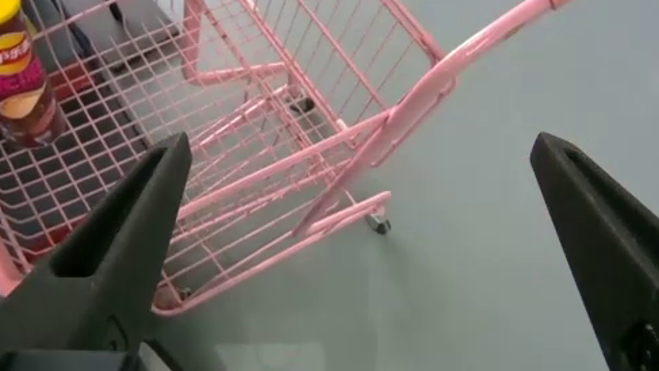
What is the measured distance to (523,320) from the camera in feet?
3.88

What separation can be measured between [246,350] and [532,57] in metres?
1.27

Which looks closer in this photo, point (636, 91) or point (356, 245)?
point (356, 245)

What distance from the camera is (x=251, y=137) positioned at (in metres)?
1.08

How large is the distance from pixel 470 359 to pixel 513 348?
12.3 centimetres

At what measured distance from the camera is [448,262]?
1202mm

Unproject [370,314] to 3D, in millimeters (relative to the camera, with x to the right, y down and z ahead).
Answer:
(97, 320, 1116)

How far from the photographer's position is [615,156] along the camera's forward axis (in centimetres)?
141.4

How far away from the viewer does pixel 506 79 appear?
1434mm

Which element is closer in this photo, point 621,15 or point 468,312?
point 468,312

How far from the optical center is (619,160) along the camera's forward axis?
55.55 inches

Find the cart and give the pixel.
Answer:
(299,83)

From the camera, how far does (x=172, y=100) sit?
1.17m

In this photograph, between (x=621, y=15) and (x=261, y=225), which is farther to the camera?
(x=621, y=15)

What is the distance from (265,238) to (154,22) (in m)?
0.69

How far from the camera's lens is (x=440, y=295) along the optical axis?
1.17 m

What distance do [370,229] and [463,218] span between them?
274mm

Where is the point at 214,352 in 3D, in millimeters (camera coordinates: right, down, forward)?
(-266, 382, 1028)
